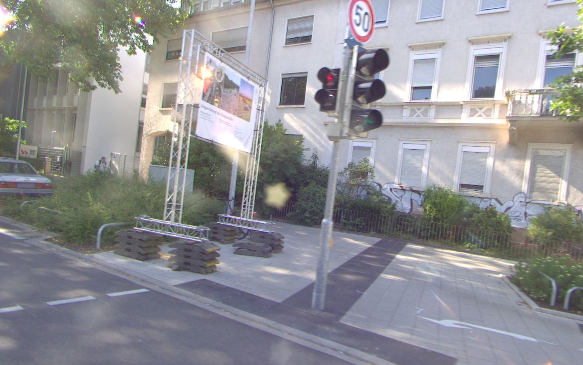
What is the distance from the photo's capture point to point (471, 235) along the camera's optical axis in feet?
42.3

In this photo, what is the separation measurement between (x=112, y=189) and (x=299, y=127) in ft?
34.0

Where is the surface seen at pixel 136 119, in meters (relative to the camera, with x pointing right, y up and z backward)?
(-14.15, 5.50, -35.38)

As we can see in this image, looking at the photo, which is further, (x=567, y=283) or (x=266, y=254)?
(x=266, y=254)

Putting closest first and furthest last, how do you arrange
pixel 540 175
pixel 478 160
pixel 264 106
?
1. pixel 264 106
2. pixel 540 175
3. pixel 478 160

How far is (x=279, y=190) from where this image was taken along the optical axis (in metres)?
14.6

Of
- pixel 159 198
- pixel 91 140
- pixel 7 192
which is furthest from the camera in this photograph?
pixel 91 140

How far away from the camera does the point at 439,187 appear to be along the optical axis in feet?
48.1

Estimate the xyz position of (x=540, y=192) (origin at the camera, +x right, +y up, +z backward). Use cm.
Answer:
(943, -34, -1322)

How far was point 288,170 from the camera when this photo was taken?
1484 cm

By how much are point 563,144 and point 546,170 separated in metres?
1.01

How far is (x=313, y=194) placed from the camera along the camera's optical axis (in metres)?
14.5

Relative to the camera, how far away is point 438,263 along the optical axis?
9391 mm

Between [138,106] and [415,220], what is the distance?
29.3 metres

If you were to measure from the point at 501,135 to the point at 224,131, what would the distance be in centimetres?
1167

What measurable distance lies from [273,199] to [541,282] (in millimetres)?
9908

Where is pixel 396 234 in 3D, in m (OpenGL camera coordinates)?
(3.87, -1.83, -13.25)

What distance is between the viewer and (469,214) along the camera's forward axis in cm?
1333

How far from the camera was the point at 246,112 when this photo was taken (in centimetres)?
840

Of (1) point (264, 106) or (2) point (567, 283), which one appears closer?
(2) point (567, 283)

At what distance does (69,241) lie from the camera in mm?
7998

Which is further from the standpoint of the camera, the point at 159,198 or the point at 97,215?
the point at 159,198

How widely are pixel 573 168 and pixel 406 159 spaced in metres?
6.24
